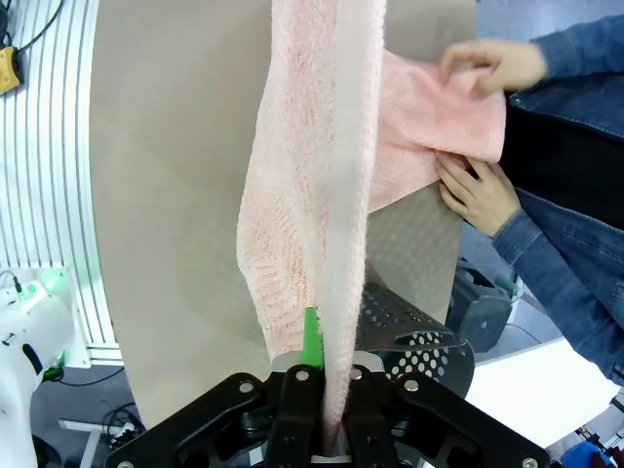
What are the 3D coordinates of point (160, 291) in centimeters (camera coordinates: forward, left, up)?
(50.4, 23.5, -7.7)

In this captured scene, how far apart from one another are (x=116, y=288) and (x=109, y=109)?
26.8 centimetres

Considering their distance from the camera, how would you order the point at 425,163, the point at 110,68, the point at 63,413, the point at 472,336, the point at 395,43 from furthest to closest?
the point at 63,413 > the point at 472,336 > the point at 425,163 > the point at 395,43 > the point at 110,68

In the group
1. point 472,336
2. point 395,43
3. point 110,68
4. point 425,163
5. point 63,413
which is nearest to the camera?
point 110,68

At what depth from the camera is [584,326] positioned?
387mm

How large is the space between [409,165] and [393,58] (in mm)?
170

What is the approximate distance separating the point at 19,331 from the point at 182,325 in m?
0.315

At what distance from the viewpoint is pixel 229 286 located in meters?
0.527

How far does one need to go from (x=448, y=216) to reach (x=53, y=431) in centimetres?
246.3

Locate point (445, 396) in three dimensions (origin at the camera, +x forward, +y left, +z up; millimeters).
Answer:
(94, -40, -47)

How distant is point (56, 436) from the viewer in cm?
156.5

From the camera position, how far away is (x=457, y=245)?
60.0 centimetres

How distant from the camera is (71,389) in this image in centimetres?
151.3

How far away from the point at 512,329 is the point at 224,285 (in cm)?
193.6

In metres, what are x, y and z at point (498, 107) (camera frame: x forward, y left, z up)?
(0.424, -0.260, 0.187)

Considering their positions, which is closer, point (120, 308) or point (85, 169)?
point (120, 308)

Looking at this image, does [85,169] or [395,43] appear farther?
[85,169]

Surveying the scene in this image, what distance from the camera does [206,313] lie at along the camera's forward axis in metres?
0.532

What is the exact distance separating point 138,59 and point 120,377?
1673 mm

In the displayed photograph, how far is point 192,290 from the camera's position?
1.693ft

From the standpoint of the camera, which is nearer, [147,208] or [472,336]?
[147,208]

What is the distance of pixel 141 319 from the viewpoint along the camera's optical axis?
0.510 m

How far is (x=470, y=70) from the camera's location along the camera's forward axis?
0.425m
